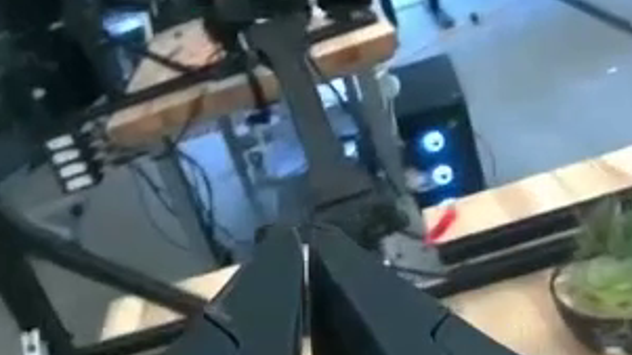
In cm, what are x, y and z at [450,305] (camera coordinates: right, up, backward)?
(14.0, -13.4, -74.5)

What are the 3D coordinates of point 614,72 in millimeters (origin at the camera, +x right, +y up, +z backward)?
(1258, 450, -3006)

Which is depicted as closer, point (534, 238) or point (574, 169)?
point (534, 238)

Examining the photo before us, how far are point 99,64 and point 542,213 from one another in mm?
1824

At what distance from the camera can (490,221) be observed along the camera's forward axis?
86.0 centimetres

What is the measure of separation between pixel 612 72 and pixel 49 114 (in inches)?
91.04

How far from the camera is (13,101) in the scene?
186.9 centimetres

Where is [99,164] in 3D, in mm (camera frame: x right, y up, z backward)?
(-616, 37, -1896)

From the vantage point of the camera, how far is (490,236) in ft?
2.633

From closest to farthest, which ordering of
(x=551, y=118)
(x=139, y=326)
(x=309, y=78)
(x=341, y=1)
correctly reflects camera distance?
1. (x=341, y=1)
2. (x=309, y=78)
3. (x=139, y=326)
4. (x=551, y=118)

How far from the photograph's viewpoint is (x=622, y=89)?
284.5 centimetres

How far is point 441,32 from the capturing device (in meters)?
4.190

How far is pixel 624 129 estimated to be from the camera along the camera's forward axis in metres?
2.578

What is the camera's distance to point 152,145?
70.03 inches

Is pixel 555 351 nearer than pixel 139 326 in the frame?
Yes

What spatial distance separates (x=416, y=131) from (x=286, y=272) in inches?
83.50

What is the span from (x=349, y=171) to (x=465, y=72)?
2965 mm

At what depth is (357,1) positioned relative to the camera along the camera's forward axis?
44.9 cm

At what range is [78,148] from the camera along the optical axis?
1.874m

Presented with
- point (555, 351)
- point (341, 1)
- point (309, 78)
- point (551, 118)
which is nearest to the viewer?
point (341, 1)

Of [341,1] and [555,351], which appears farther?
[555,351]

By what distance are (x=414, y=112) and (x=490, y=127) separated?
0.846 m

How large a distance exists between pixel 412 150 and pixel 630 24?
183.3 cm
